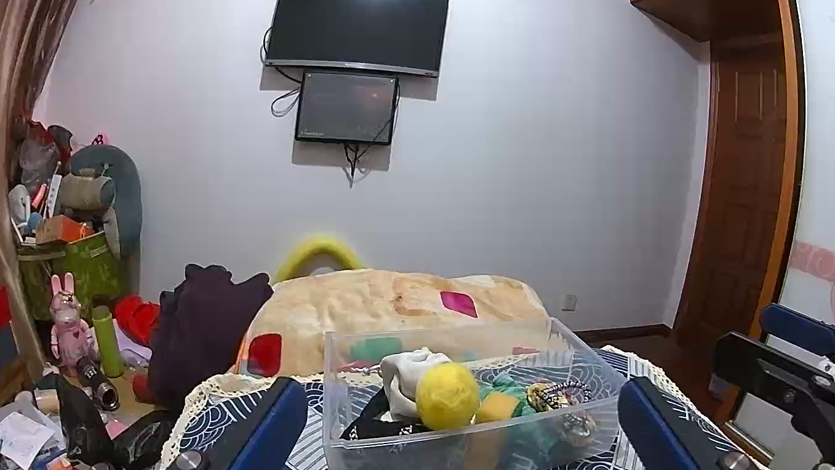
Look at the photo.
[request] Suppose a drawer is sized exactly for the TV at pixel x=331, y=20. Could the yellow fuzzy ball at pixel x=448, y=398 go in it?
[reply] yes
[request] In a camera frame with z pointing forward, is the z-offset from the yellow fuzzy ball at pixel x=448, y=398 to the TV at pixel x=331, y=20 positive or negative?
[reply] positive
